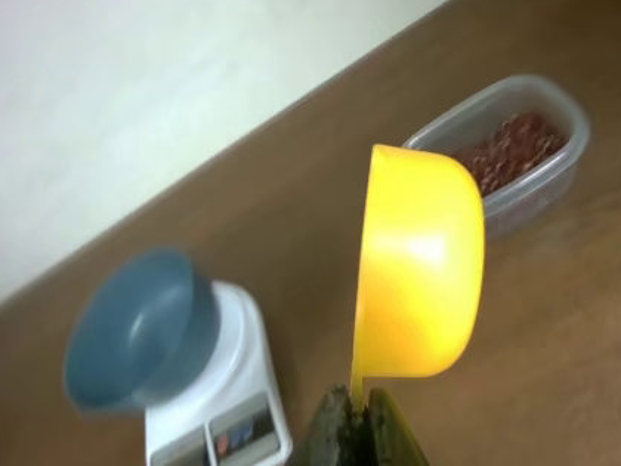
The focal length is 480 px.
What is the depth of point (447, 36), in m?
0.641
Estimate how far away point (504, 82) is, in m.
0.437
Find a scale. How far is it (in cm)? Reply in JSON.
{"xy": [218, 443], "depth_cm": 44.4}
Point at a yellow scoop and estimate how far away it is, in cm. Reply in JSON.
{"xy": [422, 233], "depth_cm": 10.4}
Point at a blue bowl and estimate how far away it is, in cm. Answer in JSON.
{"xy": [142, 340], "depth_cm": 53.2}
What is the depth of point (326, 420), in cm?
7.6
